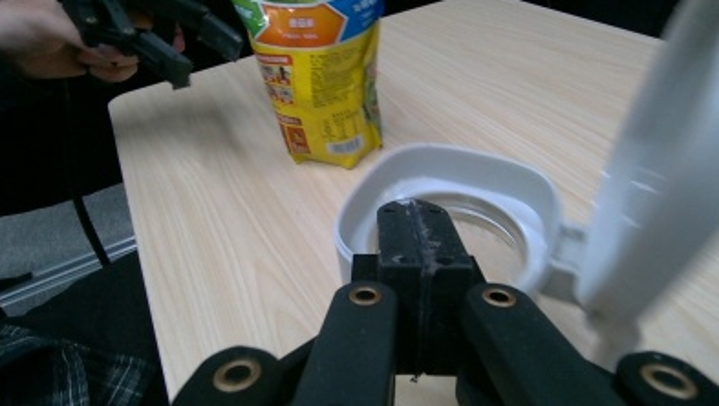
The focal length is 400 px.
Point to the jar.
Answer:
(456, 165)

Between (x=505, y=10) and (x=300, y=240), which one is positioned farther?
(x=505, y=10)

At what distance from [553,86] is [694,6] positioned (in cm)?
33.9

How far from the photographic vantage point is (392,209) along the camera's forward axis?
11.5cm

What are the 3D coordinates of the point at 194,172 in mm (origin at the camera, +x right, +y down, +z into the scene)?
(-145, -27, 353)

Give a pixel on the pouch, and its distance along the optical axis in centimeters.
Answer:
(321, 72), 27.1 centimeters

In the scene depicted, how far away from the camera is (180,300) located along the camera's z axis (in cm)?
25.2

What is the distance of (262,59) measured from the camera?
11.10 inches

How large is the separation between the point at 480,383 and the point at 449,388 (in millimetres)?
144

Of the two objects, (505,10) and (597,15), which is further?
(597,15)

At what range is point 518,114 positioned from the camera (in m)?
0.372

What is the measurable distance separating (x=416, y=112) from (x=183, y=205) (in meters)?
0.228

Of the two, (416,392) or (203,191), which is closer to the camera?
(416,392)

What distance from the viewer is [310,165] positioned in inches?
13.56

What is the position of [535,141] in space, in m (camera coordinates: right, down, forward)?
(0.152, -0.053, 0.338)

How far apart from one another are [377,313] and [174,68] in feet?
0.903

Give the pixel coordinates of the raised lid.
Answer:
(676, 154)

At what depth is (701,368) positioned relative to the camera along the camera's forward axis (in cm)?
19.1

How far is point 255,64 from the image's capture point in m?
0.518

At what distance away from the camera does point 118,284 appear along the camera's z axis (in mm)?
359
